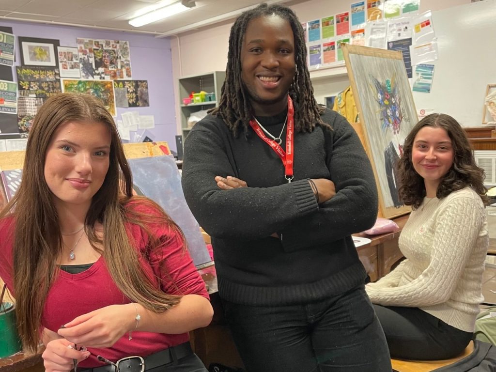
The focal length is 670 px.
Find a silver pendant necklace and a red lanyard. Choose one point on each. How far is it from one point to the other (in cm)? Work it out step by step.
Silver pendant necklace: at (270, 135), depth ≈ 172.2 cm
Red lanyard: at (289, 142), depth ≈ 170.4 cm
Difference in the image plane ≈ 5.1 cm
Depth difference = 172.2 - 170.4 = 1.8 cm
Total distance = sqrt(difference in the image plane^2 + depth difference^2) = sqrt(5.1^2 + 1.8^2) = 5.4 cm
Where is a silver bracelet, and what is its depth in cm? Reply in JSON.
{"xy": [137, 321], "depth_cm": 145.5}
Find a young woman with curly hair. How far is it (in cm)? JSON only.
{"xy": [435, 246], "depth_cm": 190.5}
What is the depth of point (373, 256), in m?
2.354
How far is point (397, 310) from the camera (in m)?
1.988
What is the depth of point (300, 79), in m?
1.798
